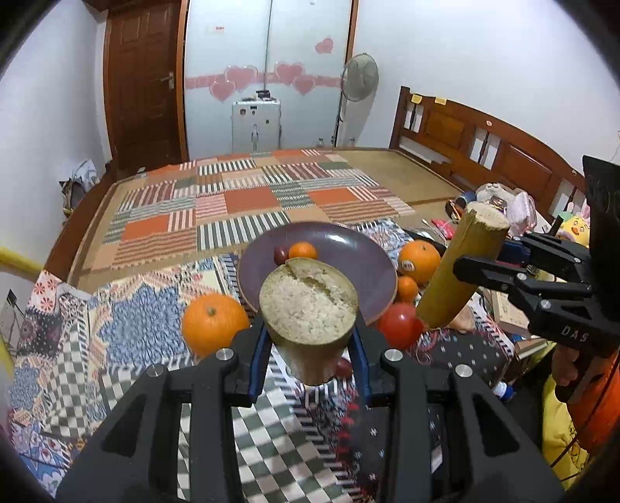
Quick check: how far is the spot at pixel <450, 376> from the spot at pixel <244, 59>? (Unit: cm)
219.7
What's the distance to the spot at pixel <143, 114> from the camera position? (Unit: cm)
172.3
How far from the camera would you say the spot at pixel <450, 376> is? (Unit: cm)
6.4
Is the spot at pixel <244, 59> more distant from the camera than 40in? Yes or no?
Yes
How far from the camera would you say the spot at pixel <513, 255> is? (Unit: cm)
13.5
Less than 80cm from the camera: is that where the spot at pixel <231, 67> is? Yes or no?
No
